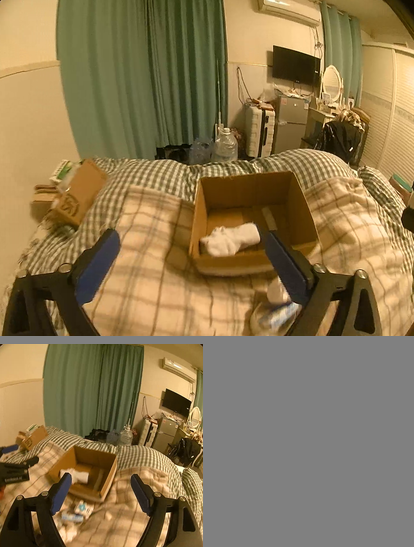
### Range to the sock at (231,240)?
32.7 cm or so.

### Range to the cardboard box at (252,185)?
About 40.3 cm.

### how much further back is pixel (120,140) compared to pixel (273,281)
Close to 95.8 cm.

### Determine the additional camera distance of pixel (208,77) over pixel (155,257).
176.3 cm.

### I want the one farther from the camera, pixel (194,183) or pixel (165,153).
Looks like pixel (165,153).

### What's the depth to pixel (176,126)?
It's roughly 234.9 cm from the lens.

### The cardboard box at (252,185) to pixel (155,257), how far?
About 26.2 cm, straight-line.

